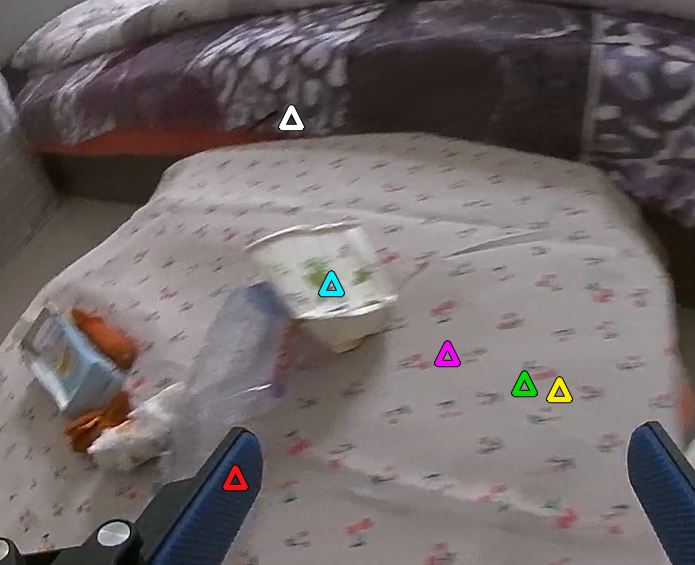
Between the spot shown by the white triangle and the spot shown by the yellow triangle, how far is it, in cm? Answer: 48.7
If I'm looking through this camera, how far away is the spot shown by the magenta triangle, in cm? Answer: 29.5
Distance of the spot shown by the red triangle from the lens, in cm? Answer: 10.1
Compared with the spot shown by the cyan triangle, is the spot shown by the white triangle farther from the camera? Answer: Yes.
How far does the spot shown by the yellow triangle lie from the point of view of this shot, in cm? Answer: 25.4
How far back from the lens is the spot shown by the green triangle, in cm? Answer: 26.4
